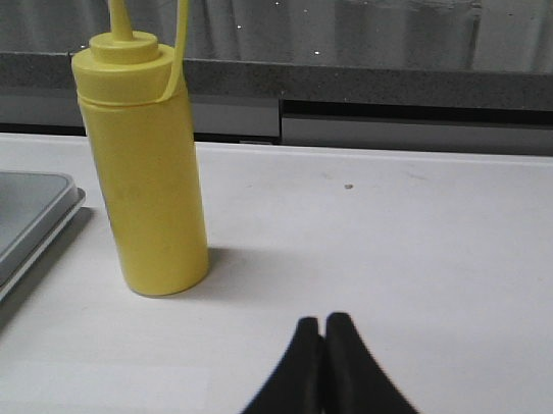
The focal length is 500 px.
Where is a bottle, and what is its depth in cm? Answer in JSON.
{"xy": [133, 95], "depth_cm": 28.0}
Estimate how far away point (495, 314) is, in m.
0.35
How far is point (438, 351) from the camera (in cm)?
32.2
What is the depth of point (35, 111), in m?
0.59
